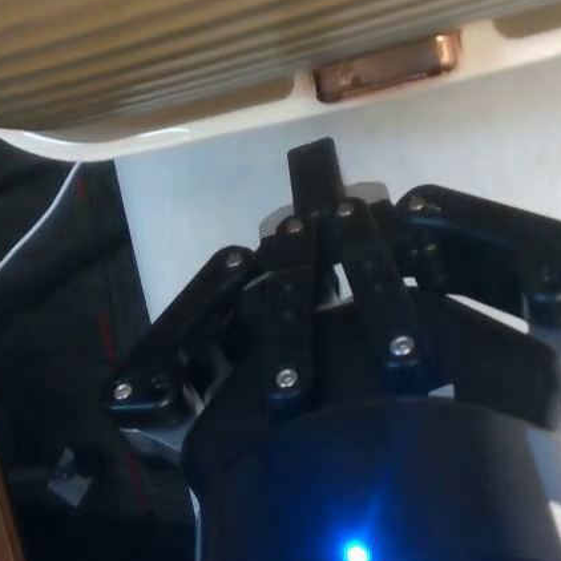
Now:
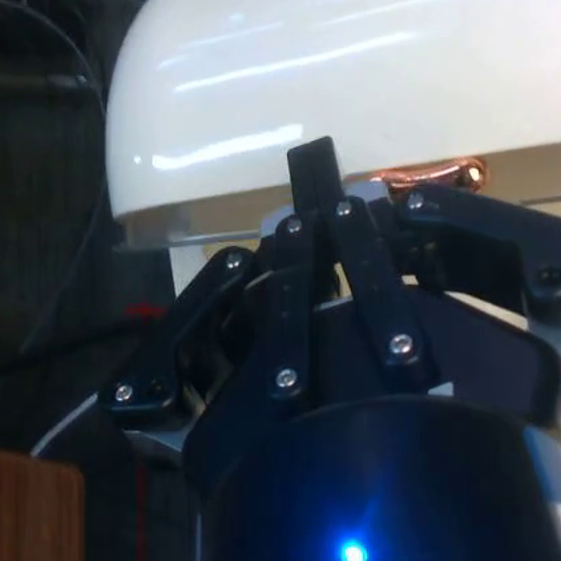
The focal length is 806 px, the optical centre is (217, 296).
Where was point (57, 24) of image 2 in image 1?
out of view
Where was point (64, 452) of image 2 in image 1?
[19, 315]
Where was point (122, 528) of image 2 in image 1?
[97, 381]
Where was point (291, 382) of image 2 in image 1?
moved
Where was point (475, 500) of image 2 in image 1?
on the gripper
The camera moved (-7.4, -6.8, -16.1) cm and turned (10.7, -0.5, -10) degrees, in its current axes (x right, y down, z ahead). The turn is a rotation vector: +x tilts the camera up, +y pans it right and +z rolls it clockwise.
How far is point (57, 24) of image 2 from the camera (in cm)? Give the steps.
Same point in image 1: out of view, so can't triangulate
Estimated depth: about 144.4 cm
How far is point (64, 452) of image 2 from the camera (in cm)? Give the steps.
Same point in image 1: (19, 315)
Lens distortion: small
Corrected for the turn = (19, 315) rotated by (-10.7, 0.5, 10) degrees = (9, 432)
Disparity in x = 9 - 64 = -55 px
Pixels from centre = 9 - 217 = -208 px
Depth = (focal length * move right - pixels from centre * move ahead) / disparity = (806 * (-7.4) - (-208) * (-16.1)) / (-55) = (-5964.4 - 3348.8) / (-55) = -9313.2 / (-55) = 169.3 cm
